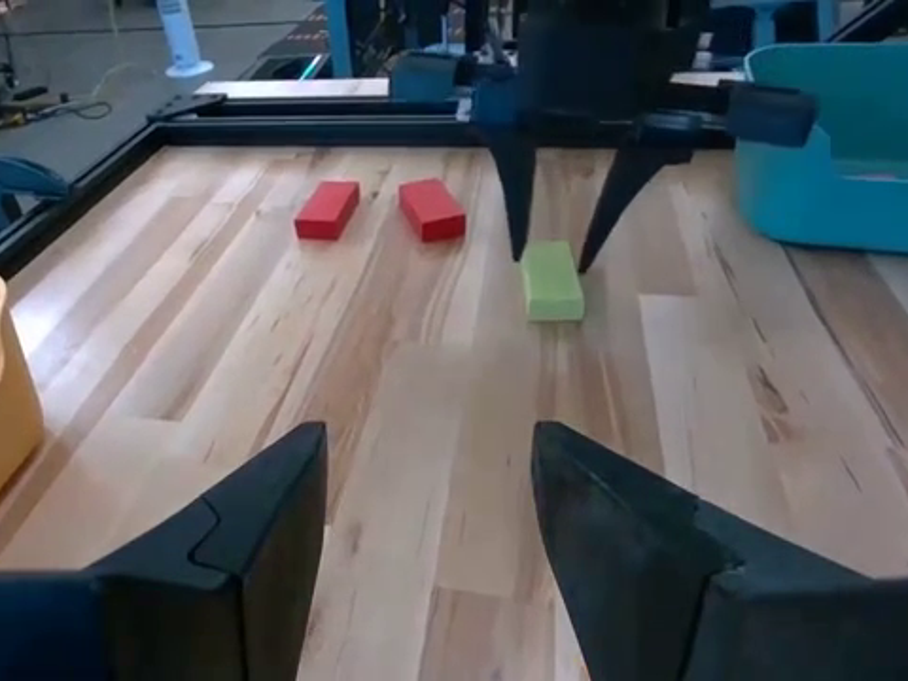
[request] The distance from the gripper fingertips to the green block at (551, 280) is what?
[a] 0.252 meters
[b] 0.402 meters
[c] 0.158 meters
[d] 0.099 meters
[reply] a
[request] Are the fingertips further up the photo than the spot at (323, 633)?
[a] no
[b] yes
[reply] b
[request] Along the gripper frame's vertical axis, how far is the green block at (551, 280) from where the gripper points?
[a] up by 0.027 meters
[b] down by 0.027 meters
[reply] b
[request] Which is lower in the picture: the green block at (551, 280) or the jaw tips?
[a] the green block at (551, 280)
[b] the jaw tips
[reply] b
